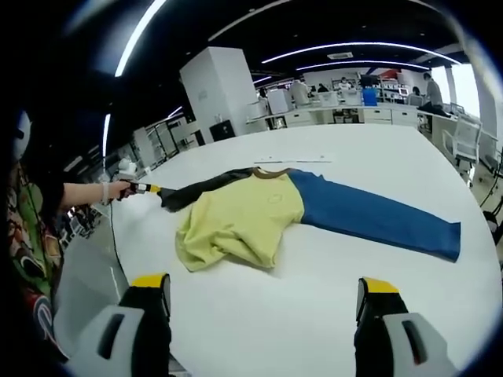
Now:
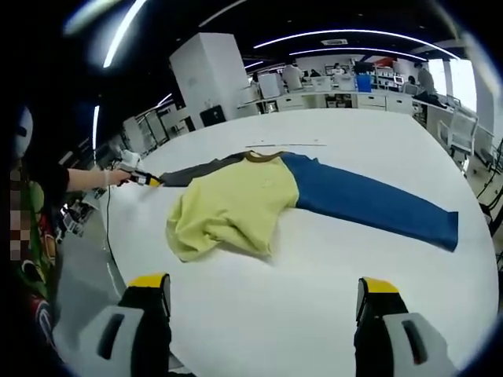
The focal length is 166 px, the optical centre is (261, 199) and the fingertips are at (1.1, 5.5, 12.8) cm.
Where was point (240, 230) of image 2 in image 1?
[246, 243]
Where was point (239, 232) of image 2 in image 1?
[245, 245]
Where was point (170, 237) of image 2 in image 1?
[179, 248]
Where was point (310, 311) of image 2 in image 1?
[310, 321]
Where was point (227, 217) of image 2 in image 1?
[234, 231]
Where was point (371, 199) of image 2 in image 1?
[374, 214]
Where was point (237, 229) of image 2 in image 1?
[243, 242]
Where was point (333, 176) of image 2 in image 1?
[338, 192]
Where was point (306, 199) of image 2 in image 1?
[311, 214]
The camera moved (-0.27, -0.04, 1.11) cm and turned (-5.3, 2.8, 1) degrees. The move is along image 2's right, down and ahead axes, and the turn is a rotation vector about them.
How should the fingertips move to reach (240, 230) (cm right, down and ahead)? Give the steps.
Match in image 1: (246, 243)
Lens distortion: small
With the camera's turn undone = (246, 243) rotated by (5.3, -2.8, -1) degrees = (239, 227)
Disparity in y = 227 - 230 = -3 px, too small to triangulate
Estimated depth ≈ 23.7 cm
Right of the camera = (x - centre x) * depth / focal length = (240 - 261) * 23.7 / 166 = -3.0 cm
Down from the camera = (y - centre y) * depth / focal length = (230 - 199) * 23.7 / 166 = 4.4 cm
From the fingertips = (right, down, depth) - fingertips = (-3.0, 4.4, 23.7) - (1.1, 5.5, 12.8) = (-4.1, -1.1, 10.9) cm
If I closed now, would that point be between the fingertips? no
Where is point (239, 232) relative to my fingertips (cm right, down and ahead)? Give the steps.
Match in image 1: (245, 245)
Lens distortion: small
With the camera's turn undone = (245, 245) rotated by (5.3, -2.8, -1) degrees = (238, 229)
Disparity in y = 229 - 232 = -3 px, too small to triangulate
Estimated depth ≈ 23.6 cm
Right of the camera = (x - centre x) * depth / focal length = (239 - 261) * 23.6 / 166 = -3.1 cm
Down from the camera = (y - centre y) * depth / focal length = (232 - 199) * 23.6 / 166 = 4.7 cm
From the fingertips = (right, down, depth) - fingertips = (-3.1, 4.7, 23.6) - (1.1, 5.5, 12.8) = (-4.2, -0.8, 10.8) cm
If I closed now, would that point be between the fingertips? no
